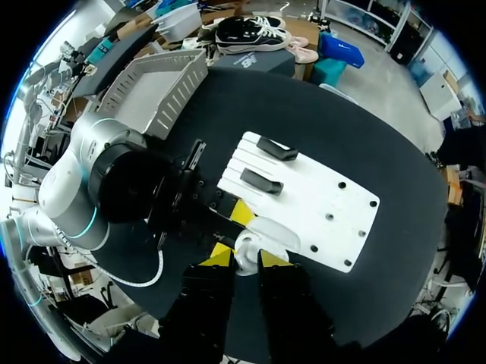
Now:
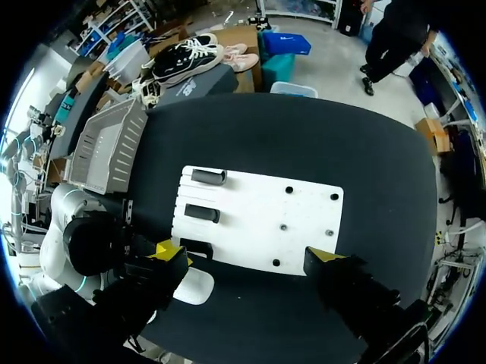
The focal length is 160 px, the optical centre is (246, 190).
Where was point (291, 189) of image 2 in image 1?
[344, 185]
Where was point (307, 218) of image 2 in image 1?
[349, 215]
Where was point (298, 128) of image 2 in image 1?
[357, 134]
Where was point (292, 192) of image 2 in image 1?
[344, 188]
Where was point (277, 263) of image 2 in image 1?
[315, 249]
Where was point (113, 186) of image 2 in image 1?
[154, 129]
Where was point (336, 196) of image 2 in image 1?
[374, 204]
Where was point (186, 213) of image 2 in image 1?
[242, 177]
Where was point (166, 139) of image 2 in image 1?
[228, 100]
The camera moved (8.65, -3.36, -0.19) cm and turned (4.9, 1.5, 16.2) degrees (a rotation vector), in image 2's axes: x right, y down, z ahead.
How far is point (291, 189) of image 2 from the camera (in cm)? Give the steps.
Same point in image 1: (344, 185)
Lens distortion: too large to triangulate
Estimated depth ≈ 25.1 cm
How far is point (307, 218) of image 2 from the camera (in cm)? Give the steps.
Same point in image 1: (349, 215)
Lens distortion: too large to triangulate
Estimated depth ≈ 24.6 cm
